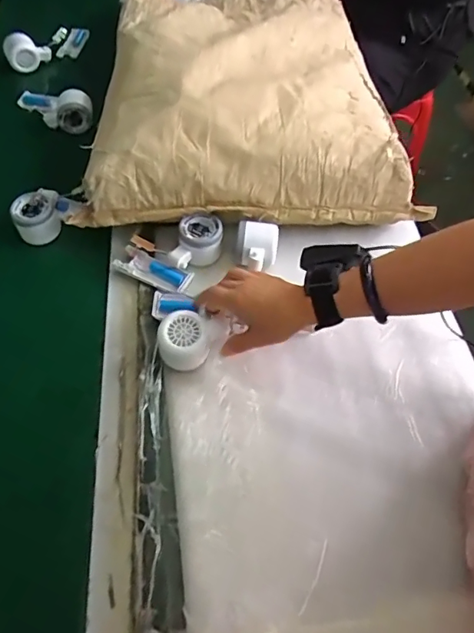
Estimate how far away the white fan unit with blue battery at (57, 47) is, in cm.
96.7
